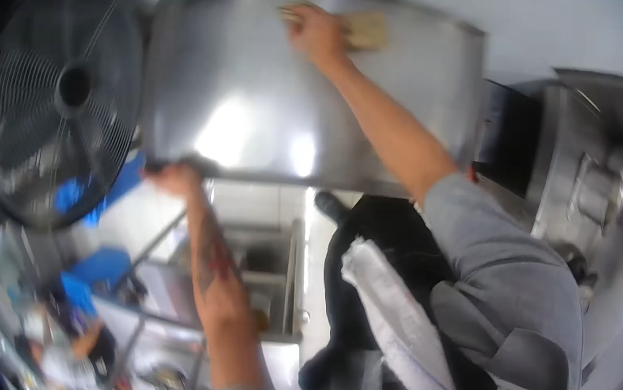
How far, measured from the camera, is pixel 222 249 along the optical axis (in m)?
0.38

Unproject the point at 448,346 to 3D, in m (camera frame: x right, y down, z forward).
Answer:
(0.106, 0.121, 0.142)

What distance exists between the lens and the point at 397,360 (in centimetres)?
15.4

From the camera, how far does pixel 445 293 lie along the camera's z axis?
209mm

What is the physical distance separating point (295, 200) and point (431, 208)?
1125 mm

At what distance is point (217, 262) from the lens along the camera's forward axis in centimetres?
35.6

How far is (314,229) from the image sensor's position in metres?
3.55

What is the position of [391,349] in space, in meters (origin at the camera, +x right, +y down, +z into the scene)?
(0.065, 0.131, 0.166)

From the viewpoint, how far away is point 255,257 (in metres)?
1.27

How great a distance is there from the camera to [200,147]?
497 mm

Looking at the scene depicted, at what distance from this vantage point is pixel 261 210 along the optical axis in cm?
129.3

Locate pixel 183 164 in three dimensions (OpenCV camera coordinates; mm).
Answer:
(-241, -58, 409)

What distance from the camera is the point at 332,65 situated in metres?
0.36
